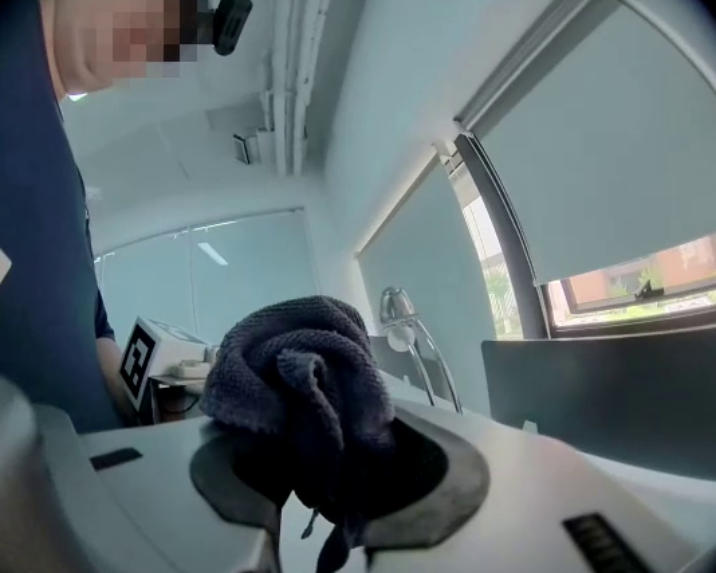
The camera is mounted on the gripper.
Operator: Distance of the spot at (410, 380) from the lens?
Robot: 36.3 inches.
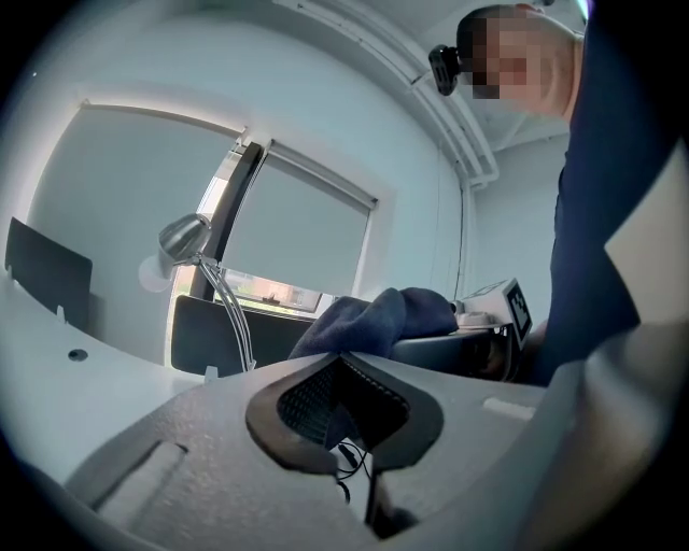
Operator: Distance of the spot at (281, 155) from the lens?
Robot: 27.2 inches.
